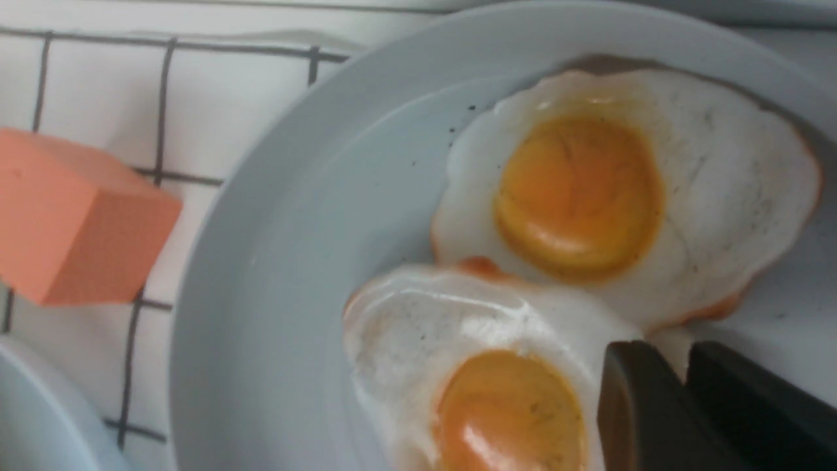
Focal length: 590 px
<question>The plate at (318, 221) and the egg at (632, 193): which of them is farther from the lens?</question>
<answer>plate</answer>
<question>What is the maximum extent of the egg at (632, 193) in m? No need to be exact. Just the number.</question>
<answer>0.08</answer>
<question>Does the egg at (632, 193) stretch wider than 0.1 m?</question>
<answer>Nope</answer>
